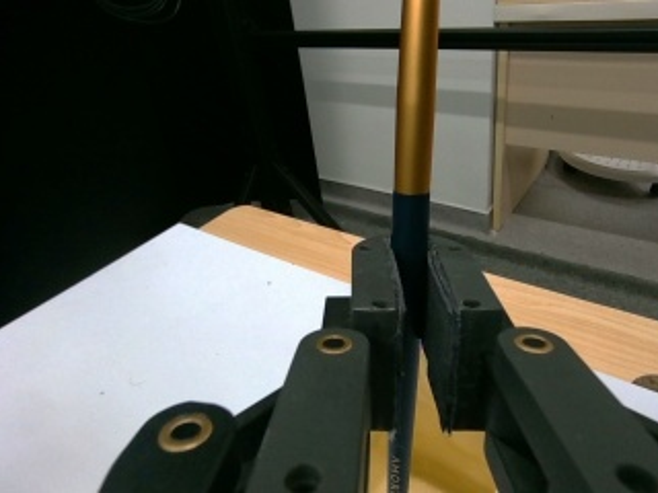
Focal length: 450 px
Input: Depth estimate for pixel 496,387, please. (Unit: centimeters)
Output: Approximately 7.1 centimeters.
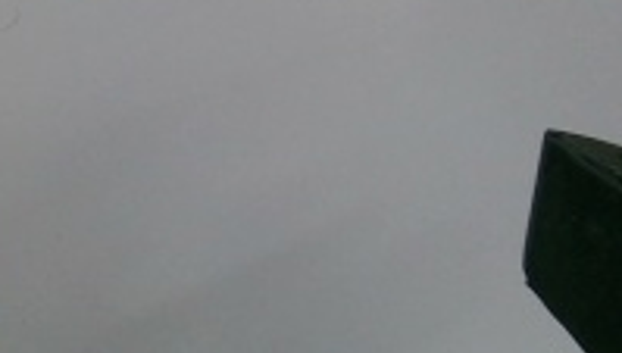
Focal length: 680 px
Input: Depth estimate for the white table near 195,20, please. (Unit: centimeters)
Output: Approximately 24.2 centimeters.
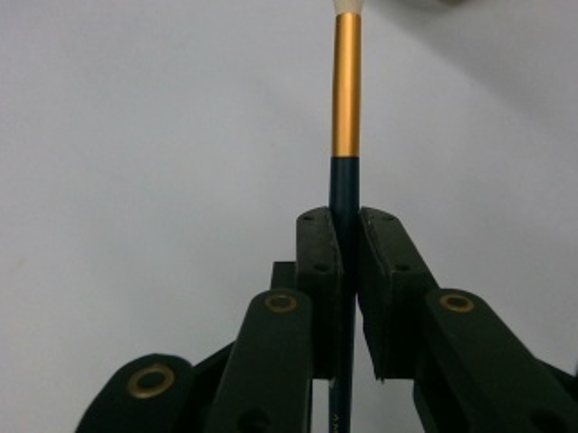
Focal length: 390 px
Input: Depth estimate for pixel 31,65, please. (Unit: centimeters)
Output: Approximately 22.3 centimeters.
